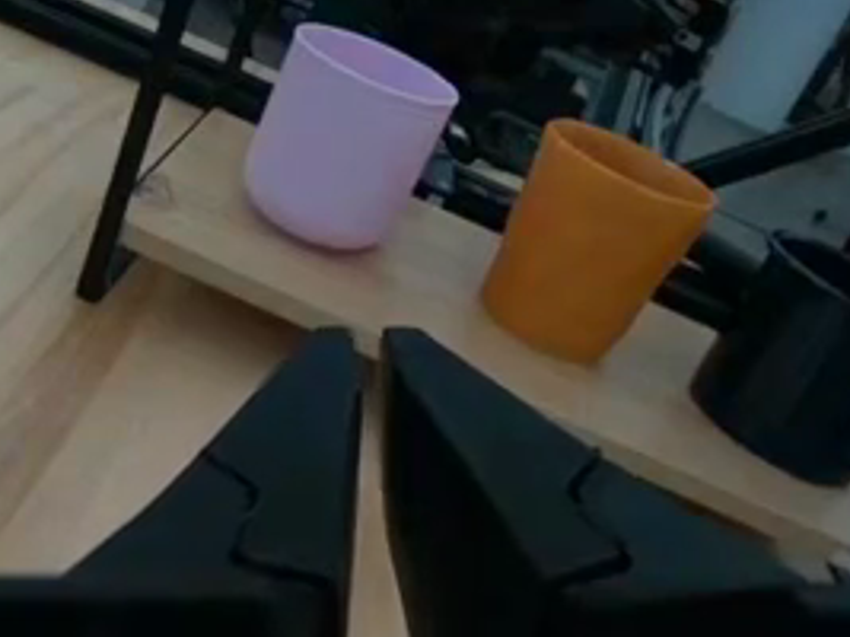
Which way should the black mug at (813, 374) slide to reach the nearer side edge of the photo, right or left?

right

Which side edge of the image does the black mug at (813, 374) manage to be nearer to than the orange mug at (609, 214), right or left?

right

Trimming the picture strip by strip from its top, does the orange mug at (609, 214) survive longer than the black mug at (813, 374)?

no

